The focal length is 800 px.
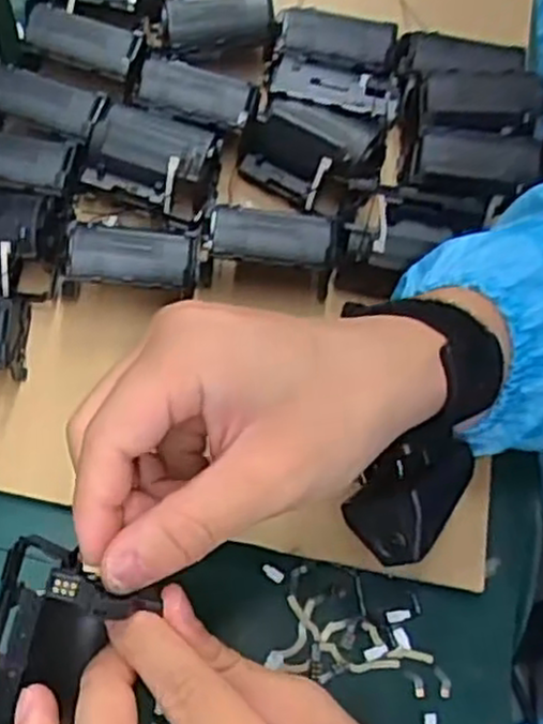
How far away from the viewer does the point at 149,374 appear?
0.828ft

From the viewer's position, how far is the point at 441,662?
14.68 inches

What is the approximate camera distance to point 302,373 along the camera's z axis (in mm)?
261

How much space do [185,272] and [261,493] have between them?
17.9 centimetres

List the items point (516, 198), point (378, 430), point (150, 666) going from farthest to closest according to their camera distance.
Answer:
1. point (516, 198)
2. point (378, 430)
3. point (150, 666)

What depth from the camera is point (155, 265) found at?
40.1cm

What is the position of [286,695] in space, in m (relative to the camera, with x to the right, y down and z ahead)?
(0.005, 0.109, 0.254)

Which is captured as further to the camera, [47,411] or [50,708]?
[47,411]

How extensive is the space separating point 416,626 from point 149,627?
6.77 inches

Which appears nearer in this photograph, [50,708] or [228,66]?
[50,708]

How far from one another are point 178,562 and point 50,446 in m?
0.16

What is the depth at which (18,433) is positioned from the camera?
1.276ft

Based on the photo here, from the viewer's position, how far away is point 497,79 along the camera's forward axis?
46.4 cm

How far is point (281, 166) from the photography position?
45.5 cm

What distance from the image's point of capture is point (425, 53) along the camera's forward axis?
0.47m

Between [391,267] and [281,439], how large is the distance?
0.19 meters

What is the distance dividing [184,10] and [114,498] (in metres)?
0.32

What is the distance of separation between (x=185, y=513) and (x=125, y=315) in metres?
0.19

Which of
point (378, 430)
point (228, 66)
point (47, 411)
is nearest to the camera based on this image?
point (378, 430)

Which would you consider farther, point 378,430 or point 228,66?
point 228,66

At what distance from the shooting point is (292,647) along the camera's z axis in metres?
0.37

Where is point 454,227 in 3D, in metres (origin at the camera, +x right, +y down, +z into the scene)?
(0.089, -0.065, 0.421)

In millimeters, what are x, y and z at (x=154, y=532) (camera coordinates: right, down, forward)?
(-38, 55, 251)
